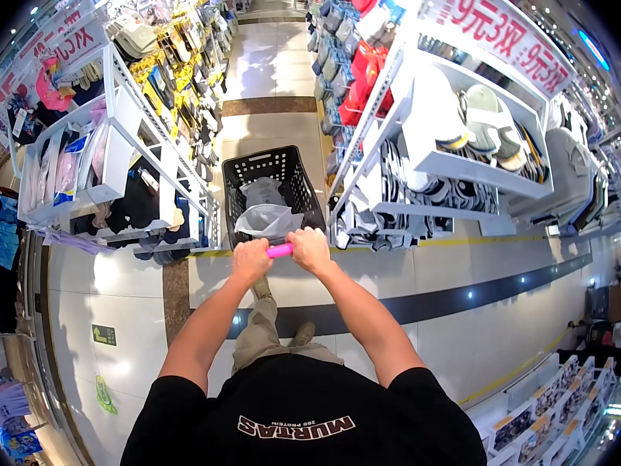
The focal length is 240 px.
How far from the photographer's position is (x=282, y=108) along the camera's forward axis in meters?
1.977

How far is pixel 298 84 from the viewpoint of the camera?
6.888ft

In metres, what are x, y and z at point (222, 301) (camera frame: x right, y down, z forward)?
(-0.172, 0.131, 0.426)

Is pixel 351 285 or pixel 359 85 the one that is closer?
pixel 351 285

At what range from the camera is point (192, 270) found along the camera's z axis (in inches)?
60.41

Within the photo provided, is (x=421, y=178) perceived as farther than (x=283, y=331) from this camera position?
No

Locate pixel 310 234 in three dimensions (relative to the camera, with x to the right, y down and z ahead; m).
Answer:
(0.000, 0.004, 0.571)

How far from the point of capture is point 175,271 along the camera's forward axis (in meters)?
1.502

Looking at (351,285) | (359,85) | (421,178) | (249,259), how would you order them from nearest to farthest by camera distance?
(351,285) < (249,259) < (421,178) < (359,85)

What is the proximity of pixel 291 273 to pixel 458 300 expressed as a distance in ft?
5.083

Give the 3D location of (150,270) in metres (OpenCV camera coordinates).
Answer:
(-1.216, 0.263, 1.491)

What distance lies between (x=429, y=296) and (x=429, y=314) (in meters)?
0.185

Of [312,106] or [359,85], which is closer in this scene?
[359,85]

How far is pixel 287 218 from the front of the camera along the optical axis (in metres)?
1.024

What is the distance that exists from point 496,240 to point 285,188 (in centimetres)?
219.7

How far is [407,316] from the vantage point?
5.430ft

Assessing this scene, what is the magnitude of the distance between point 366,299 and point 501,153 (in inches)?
19.69

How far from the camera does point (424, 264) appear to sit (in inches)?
67.09

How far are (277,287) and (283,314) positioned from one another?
177mm

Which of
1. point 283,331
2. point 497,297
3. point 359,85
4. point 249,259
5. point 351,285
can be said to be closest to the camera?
point 351,285

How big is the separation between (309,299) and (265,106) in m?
1.728

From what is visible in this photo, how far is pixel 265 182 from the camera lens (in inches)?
55.37

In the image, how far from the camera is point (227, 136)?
1884 millimetres
